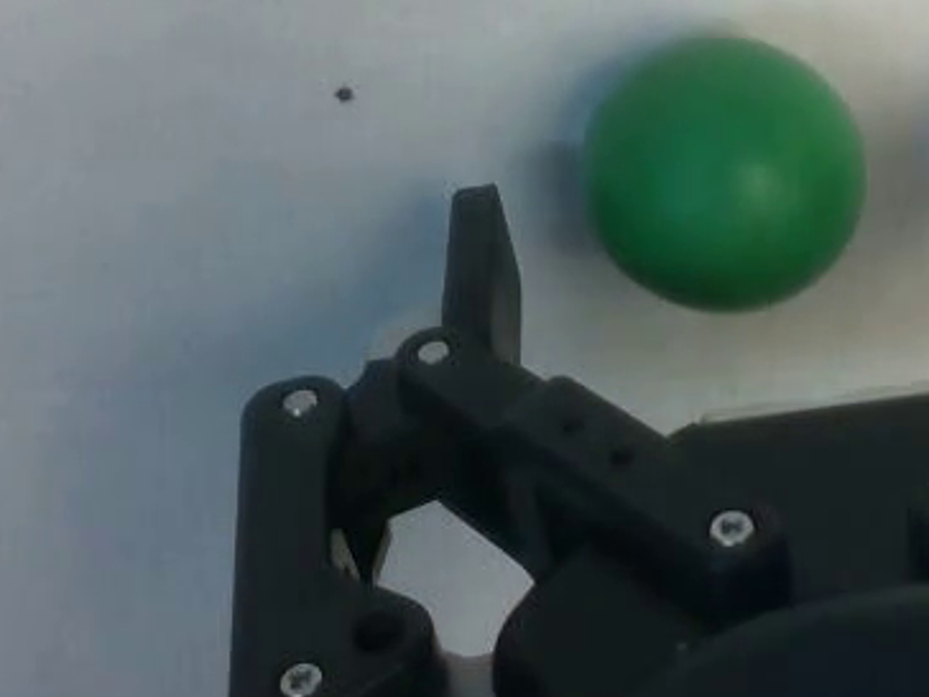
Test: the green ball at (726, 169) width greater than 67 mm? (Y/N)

N

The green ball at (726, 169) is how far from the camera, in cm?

22.6 cm

